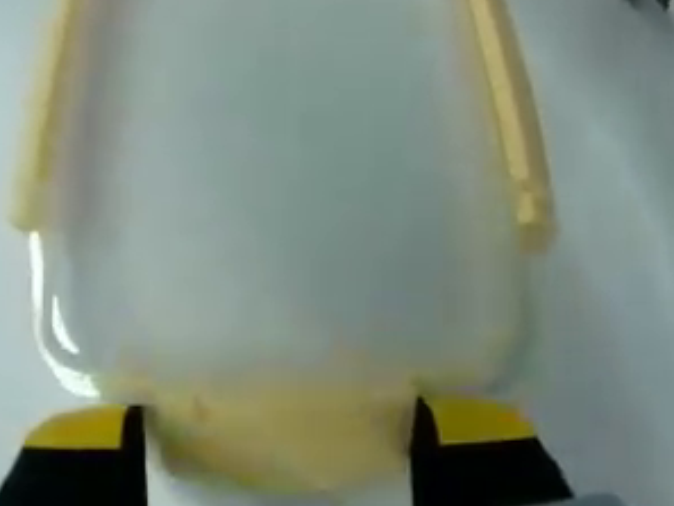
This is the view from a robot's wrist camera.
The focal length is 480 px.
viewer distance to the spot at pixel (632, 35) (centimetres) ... 17
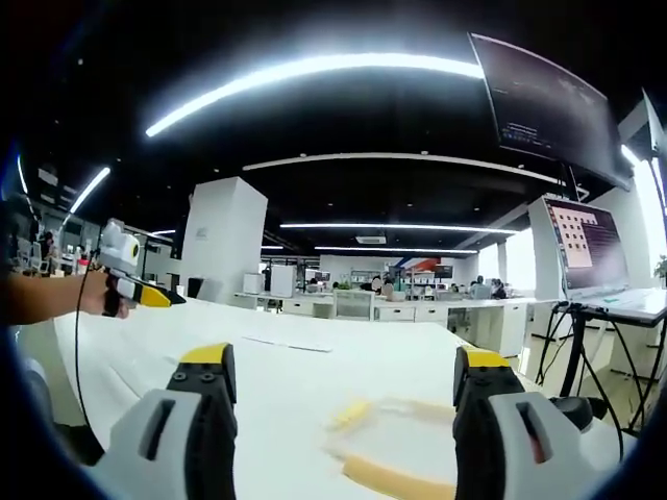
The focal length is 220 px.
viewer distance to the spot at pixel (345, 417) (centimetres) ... 22
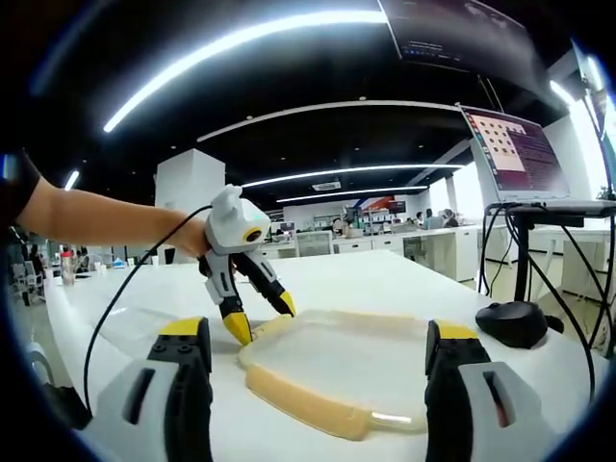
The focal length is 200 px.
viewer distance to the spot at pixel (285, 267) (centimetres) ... 89
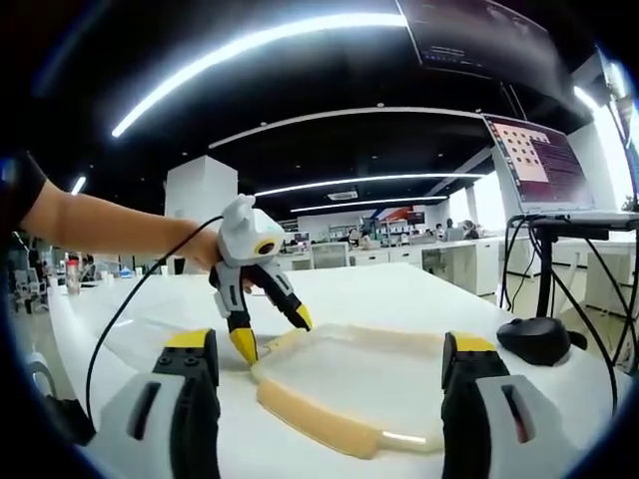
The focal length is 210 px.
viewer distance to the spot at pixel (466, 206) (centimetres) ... 493
